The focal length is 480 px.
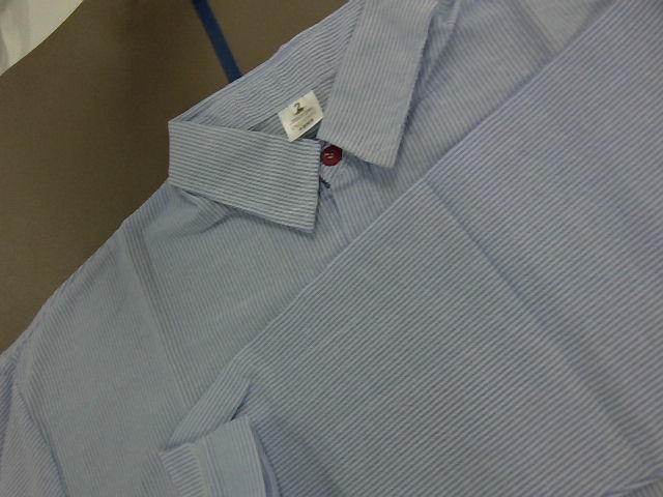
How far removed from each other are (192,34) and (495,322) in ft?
0.892

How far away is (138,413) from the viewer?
0.305 m

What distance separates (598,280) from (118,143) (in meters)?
0.312

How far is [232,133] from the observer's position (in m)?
0.303

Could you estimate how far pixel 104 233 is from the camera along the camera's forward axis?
0.332 m

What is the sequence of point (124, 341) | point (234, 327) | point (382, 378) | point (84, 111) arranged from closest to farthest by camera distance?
point (382, 378)
point (234, 327)
point (124, 341)
point (84, 111)

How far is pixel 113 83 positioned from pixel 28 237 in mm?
130

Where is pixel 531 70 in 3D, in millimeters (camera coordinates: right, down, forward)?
(107, -95, 257)

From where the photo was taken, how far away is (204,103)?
31.7cm

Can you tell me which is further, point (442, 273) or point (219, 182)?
point (219, 182)

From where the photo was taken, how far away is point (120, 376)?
313 mm

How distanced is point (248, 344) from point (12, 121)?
10.47 inches

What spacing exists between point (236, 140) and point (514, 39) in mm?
172

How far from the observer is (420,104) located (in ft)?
0.904

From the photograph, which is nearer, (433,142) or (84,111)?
(433,142)

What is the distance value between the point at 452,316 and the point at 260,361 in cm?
11.3

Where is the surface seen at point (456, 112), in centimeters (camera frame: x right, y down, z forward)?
(6.8, -7.5, 26.6)

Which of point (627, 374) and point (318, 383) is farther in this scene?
point (318, 383)

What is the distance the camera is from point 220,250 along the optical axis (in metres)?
0.302

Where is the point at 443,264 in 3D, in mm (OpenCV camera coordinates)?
(60, 9, 257)

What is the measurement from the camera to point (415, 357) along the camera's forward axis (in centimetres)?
25.4

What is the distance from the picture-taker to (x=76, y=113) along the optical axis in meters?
0.353

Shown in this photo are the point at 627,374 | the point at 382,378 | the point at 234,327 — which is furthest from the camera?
the point at 234,327
